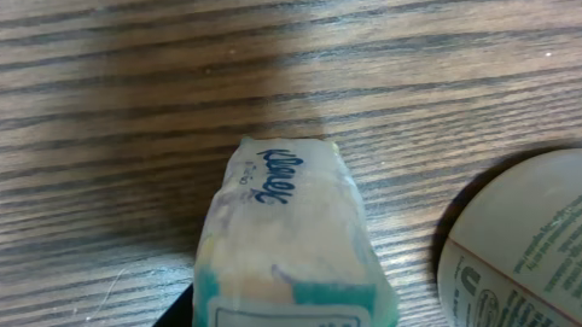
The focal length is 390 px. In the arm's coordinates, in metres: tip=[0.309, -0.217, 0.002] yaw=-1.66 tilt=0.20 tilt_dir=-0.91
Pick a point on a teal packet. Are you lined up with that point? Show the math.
Teal packet: pixel (297, 303)
Going straight down, the gripper lands at: (263, 267)
Error right in the picture ≈ 0.000 m
Error up in the picture ≈ 0.025 m (measured parallel to the ground, though from here the point appears below the landing spot)
Picture right, in the arm's axes = (cos(yaw), sin(yaw)) = (cos(-1.66), sin(-1.66)) = (-0.089, -0.996)
Picture up, in the arm's axes = (-sin(yaw), cos(yaw)) = (0.996, -0.089)
Move = error right × picture right + error up × picture up = 0.000 × (-0.089, -0.996) + 0.025 × (0.996, -0.089) = (0.025, -0.002) m
New position = tip + move = (0.309, -0.217) + (0.025, -0.002) = (0.334, -0.219) m
Length of the move = √(0.025² + (-0.002)²) = 0.025 m
Lined up (within 0.02 m)? 0.025 ≥ 0.02, so no
